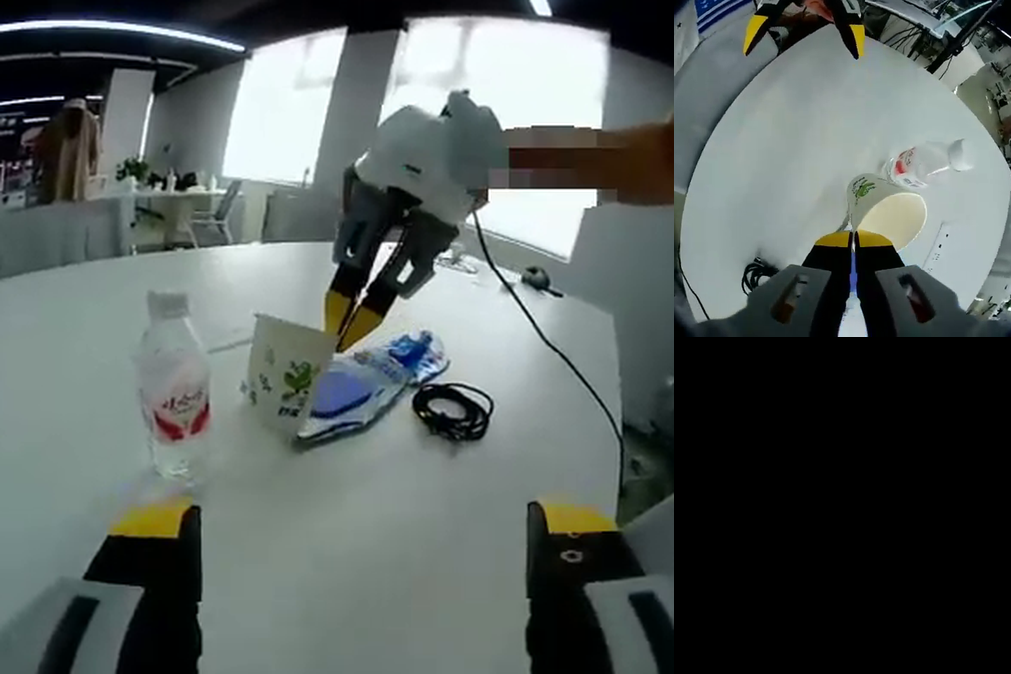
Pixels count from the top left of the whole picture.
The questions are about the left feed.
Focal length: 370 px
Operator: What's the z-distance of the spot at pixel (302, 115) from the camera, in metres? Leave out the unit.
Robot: 3.25
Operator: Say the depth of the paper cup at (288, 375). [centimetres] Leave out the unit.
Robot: 26
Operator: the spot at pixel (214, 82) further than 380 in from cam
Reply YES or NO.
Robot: NO
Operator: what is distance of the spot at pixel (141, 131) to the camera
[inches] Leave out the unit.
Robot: 175
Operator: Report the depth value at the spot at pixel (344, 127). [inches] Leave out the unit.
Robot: 114
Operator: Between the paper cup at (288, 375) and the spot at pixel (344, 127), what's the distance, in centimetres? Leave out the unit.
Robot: 326
